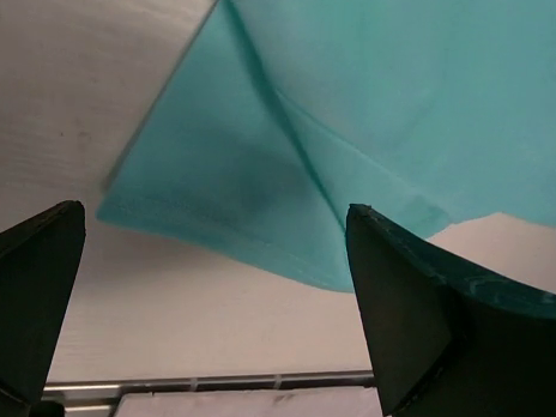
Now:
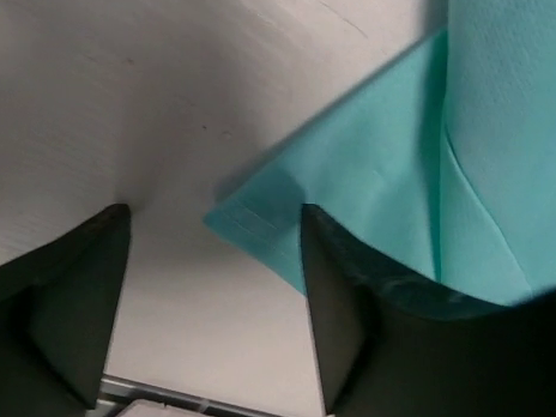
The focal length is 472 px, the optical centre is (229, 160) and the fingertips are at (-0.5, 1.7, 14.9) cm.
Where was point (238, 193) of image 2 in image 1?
[116, 182]
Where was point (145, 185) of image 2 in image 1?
[32, 200]
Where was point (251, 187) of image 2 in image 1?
[126, 173]
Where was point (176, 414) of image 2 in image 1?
[166, 398]
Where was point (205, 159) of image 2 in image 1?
[74, 162]
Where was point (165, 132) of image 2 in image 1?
[28, 148]
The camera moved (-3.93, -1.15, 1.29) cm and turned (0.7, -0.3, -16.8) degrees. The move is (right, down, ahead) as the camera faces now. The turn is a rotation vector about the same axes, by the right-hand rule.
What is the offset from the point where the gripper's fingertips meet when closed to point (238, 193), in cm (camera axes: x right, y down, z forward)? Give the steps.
In image 1: (116, 182)
Lens distortion: small
Corrected for the turn = (116, 182) rotated by (-0.7, 0.3, 16.8) degrees = (116, 154)
Parallax in x = 116 - 238 = -122 px
Pixels from centre = 116 - 229 = -113 px
Depth = (focal length × move right - pixels from centre × move ahead) / parallax = (472 × (-3.93) - (-113) × 1.29) / (-122) = (-1854.96 - (-145.77)) / (-122) = -1709.19 / (-122) = 14.0 cm
Right of the camera = (x - centre x) × depth / focal length = (238 - 229) × 14.0 / 472 = 0.3 cm
Down from the camera = (y - centre y) × depth / focal length = (193 - 160) × 14.0 / 472 = 1.0 cm
Offset = (right, down, depth) - fingertips = (0.3, 1.0, 14.0) - (-0.5, 1.7, 14.9) = (0.8, -0.7, -0.9) cm
Between the fingers? maybe
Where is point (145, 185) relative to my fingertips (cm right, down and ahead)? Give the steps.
In image 1: (32, 200)
Lens distortion: small
Corrected for the turn = (32, 200) rotated by (-0.7, 0.3, 16.8) degrees = (31, 147)
Parallax in x = 31 - 145 = -114 px
Pixels from centre = 31 - 229 = -198 px
Depth = (focal length × move right - pixels from centre × move ahead) / parallax = (472 × (-3.93) - (-198) × 1.29) / (-114) = (-1854.96 - (-255.42)) / (-114) = -1599.54 / (-114) = 14.0 cm
Right of the camera = (x - centre x) × depth / focal length = (145 - 229) × 14.0 / 472 = -2.5 cm
Down from the camera = (y - centre y) × depth / focal length = (185 - 160) × 14.0 / 472 = 0.7 cm
Offset = (right, down, depth) - fingertips = (-2.5, 0.7, 14.0) - (-0.5, 1.7, 14.9) = (-2.0, -1.0, -0.9) cm
Between the fingers? maybe
